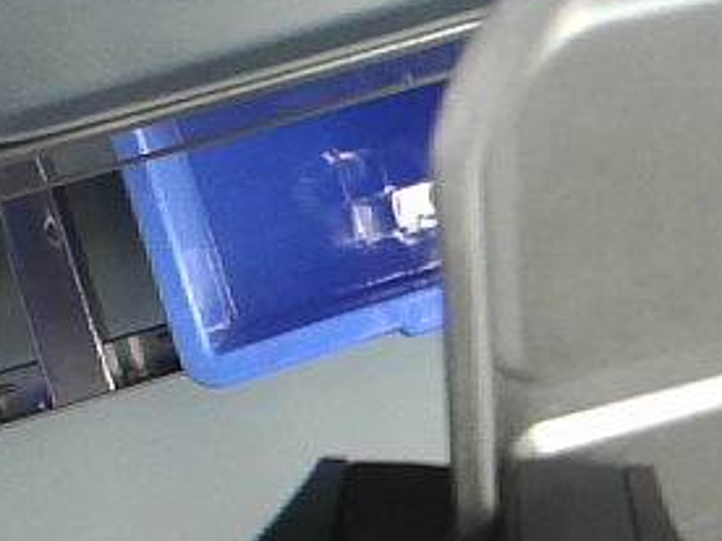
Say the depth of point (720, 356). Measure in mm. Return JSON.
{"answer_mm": 157}

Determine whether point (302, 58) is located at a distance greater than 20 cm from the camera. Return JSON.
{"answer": true}

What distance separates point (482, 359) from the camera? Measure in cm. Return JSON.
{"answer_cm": 11.2}

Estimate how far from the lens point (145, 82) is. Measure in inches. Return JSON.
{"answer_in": 13.1}

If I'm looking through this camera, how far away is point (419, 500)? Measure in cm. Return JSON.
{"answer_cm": 10.8}

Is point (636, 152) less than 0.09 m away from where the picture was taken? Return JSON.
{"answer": false}

